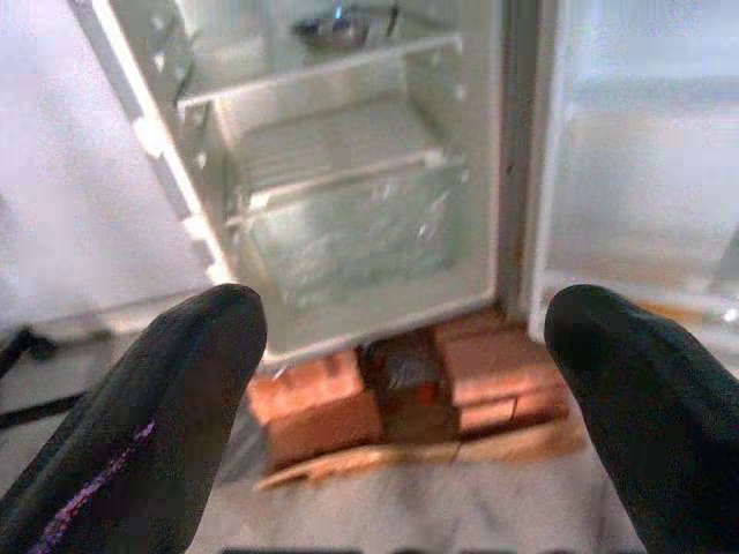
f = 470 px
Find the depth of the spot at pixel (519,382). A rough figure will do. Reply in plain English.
It's 783 millimetres away.
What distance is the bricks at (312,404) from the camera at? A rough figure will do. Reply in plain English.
The camera is 897 millimetres from the bricks at (312,404).
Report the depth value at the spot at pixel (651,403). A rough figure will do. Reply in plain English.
I'd say 71 millimetres.
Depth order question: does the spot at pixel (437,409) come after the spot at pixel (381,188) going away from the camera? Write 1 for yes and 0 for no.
1
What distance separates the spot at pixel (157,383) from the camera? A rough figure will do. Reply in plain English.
64 millimetres or so.
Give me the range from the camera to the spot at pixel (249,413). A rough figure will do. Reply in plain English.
About 994 millimetres.
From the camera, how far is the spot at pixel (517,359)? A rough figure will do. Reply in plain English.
Looks like 786 millimetres.
